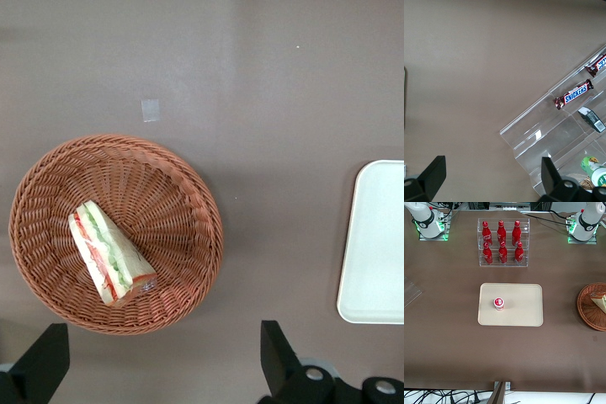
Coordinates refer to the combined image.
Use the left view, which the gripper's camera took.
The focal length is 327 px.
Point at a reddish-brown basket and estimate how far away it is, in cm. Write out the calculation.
Location: (42, 252)
Edge pixels: (9, 234), (222, 234)
Size in the image = 222 - 9 = 213 px
Real size ~ 29.4 cm
Distance = focal length * real size / size in the image = 327 * 29.4 / 213 = 45.1 cm
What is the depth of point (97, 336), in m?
0.552
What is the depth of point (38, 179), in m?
0.430
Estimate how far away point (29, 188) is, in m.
0.430
